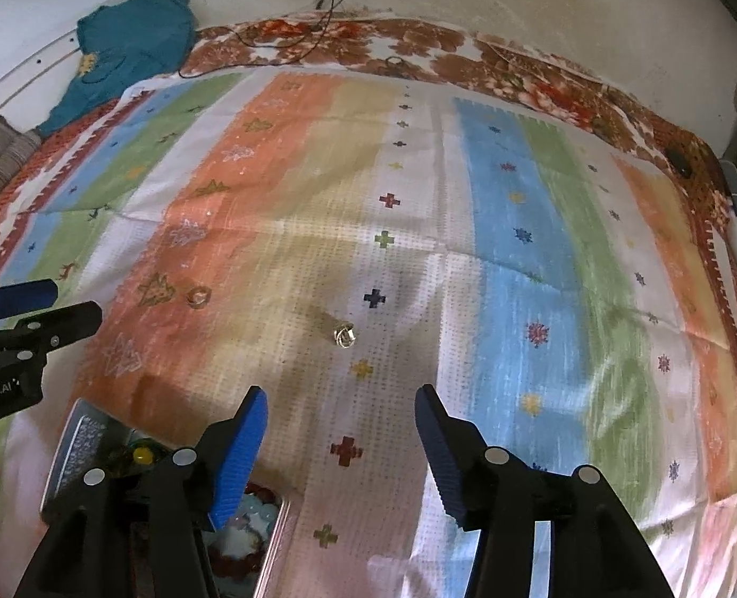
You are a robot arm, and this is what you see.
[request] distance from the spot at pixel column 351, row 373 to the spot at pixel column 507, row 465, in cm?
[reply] Approximately 15.8 cm
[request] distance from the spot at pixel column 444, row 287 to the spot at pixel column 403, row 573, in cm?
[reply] Approximately 21.0 cm
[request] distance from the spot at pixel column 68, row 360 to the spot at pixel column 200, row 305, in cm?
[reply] Approximately 14.1 cm
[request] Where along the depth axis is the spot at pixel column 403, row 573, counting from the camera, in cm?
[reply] Approximately 13.7 cm
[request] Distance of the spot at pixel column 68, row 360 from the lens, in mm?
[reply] Approximately 191 mm
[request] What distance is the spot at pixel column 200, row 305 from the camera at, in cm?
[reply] Approximately 24.3 cm
